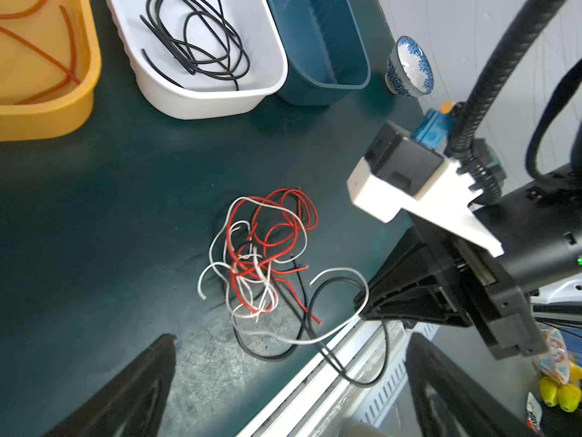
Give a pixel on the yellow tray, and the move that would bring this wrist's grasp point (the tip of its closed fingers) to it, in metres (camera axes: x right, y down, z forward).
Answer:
(20,121), offset (-0.182, -0.109, 0.065)

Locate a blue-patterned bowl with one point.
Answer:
(411,68)

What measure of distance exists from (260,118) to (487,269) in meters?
0.285

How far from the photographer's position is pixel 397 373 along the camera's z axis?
37.2 cm

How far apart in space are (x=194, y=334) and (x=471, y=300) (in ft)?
0.759

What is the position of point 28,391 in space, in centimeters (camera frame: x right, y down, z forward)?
(-18.8, 11.5, 17.6)

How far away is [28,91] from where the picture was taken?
0.200 meters

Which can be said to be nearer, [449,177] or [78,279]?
[449,177]

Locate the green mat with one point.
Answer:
[95,227]

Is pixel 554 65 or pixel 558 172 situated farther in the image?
pixel 554 65

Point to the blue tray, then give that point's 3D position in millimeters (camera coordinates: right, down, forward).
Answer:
(322,90), at (41, -159, 320)

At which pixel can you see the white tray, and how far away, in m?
(209, 102), 0.235 m

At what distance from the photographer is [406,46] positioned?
0.497 metres

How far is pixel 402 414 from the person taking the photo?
363mm

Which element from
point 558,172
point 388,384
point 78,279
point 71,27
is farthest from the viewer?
point 388,384

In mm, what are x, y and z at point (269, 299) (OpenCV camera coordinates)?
(-25, 88, 287)

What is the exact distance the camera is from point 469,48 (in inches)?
20.63

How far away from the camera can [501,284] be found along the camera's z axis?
0.428 feet

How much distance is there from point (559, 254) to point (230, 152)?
11.33 inches

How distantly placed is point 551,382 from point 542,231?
0.718 meters

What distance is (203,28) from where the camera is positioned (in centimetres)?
29.8

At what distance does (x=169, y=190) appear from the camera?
0.249 m
